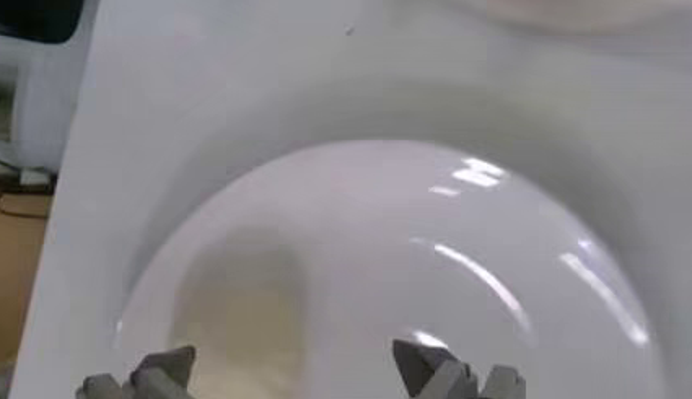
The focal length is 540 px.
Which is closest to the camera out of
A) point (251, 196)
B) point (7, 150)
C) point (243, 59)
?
point (251, 196)

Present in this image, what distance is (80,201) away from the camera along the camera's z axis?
318 mm

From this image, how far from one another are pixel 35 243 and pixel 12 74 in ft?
1.181

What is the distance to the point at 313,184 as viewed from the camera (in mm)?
305

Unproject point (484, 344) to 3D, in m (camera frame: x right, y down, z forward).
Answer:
(0.080, 0.085, 0.321)

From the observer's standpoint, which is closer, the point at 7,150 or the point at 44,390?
the point at 44,390

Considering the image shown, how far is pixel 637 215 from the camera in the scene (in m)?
0.341

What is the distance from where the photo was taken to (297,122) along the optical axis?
332 millimetres

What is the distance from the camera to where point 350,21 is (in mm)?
341

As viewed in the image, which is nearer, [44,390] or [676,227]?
[44,390]

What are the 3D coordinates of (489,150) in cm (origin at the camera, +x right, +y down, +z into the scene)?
(8.5, -2.9, 33.9)

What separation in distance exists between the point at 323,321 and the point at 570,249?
0.475 ft

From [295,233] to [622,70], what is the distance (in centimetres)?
22.1

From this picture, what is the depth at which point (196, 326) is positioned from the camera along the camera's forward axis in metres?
0.302

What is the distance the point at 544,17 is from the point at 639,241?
14.6 centimetres

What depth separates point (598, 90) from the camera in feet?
1.139

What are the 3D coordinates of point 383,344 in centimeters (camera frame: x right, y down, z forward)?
(2.2, 8.6, 31.8)

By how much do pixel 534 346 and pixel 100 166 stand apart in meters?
0.283

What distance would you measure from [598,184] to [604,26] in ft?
0.314

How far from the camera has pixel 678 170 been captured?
345mm

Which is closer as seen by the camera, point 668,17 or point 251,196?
point 251,196

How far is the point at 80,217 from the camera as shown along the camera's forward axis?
31.7 centimetres

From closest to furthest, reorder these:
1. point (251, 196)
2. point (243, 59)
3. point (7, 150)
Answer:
point (251, 196) → point (243, 59) → point (7, 150)
